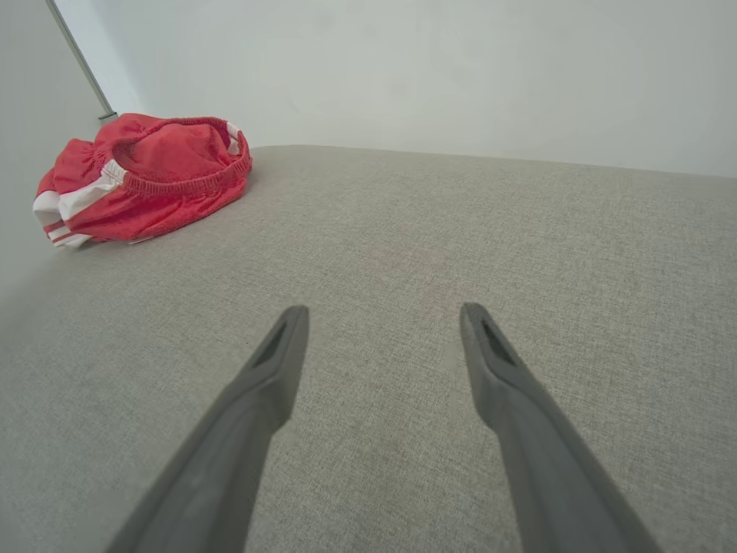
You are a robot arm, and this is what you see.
> how far away is the surface at (64, 315) from the camera in this shot
[cm]
approximately 33.7 cm
> The surface at (77, 424) or the surface at (234, 496): which one is nearer the camera?
the surface at (234, 496)
> From this vantage point, how far off is the surface at (47, 103), in cm?
approximately 90.7 cm
> What's the depth of the surface at (302, 269) in this frame, in cm?
approximately 28.5 cm
